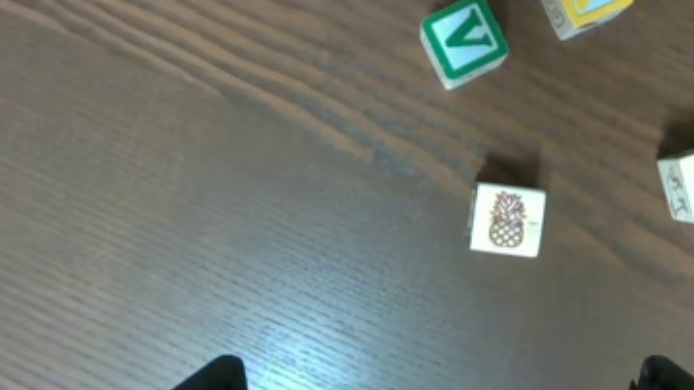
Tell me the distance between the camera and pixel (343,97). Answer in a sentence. From the viewpoint of this photo, pixel (343,97) is 30.6 cm away.
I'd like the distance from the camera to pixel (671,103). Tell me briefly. The distance from the camera to pixel (671,103) is 28.7 cm.
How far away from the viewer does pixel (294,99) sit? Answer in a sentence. Seen from the camera, pixel (294,99) lies at a depth of 30.9 cm.
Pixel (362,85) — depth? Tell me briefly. The distance between the lens and pixel (362,85) is 30.5 cm.
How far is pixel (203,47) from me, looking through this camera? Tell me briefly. The camera is separated from pixel (203,47) by 31.4 cm.
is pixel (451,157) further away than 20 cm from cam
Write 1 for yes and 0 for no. 1
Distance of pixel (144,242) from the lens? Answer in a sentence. Relative to the camera, pixel (144,242) sits at a depth of 32.0 cm.
